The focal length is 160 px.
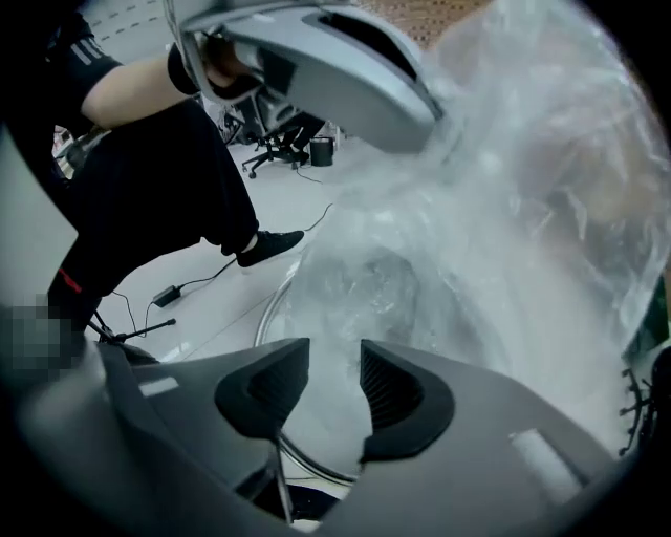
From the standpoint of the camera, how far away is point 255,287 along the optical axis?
1.680 feet

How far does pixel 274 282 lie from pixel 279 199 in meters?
0.643

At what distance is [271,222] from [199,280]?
16.97 inches

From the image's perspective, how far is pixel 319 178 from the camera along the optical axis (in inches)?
45.84

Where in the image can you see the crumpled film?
(503, 210)

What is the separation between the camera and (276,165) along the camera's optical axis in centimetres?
151.2

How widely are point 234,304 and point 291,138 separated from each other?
1.718 meters

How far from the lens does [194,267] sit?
22.30 inches

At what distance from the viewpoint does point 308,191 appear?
1.005 metres

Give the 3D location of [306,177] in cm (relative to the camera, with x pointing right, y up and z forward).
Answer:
(-24.0, 69.7, 119.2)

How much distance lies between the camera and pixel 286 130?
1230 millimetres

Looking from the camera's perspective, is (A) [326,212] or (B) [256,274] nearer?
(B) [256,274]

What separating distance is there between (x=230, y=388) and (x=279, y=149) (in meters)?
1.967

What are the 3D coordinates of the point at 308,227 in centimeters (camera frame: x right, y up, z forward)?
(-12.9, 17.1, 73.5)

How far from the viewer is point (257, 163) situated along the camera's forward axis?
1.269 metres

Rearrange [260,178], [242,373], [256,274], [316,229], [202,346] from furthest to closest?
[260,178] > [316,229] > [256,274] > [202,346] > [242,373]

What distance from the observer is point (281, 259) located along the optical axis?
59.7cm

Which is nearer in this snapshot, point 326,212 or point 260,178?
point 326,212
